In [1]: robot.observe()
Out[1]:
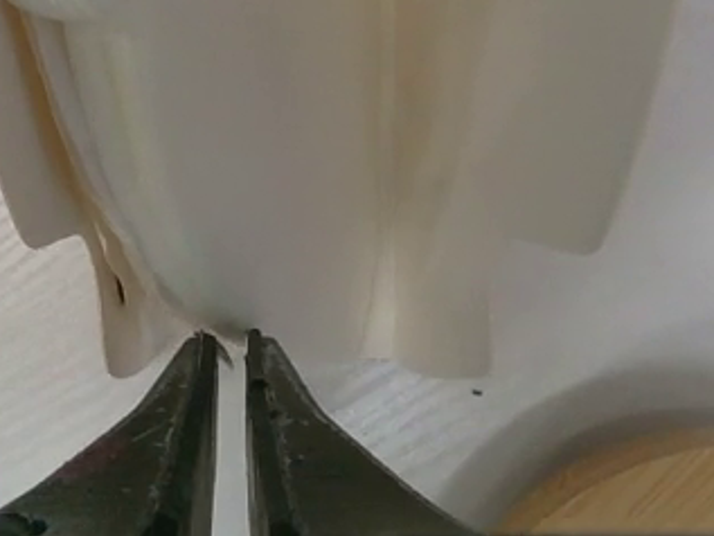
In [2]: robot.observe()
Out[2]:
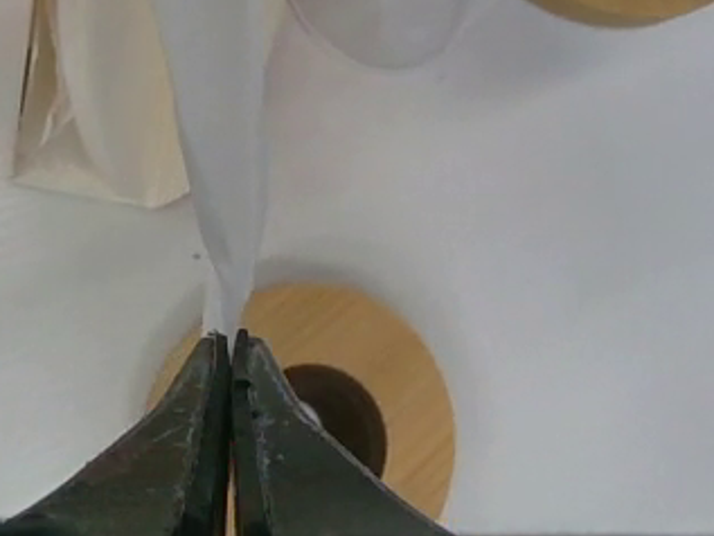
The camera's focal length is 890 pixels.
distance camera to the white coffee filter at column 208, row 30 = 12.8 cm
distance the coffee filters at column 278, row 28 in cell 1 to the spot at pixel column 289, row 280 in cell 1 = 4.6 cm
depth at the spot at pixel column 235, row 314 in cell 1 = 14.2 cm
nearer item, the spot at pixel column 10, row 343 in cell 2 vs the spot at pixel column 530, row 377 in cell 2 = The spot at pixel column 10, row 343 in cell 2
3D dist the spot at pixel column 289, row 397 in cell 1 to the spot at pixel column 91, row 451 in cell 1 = 2.8 cm
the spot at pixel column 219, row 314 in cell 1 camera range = 13.8 cm
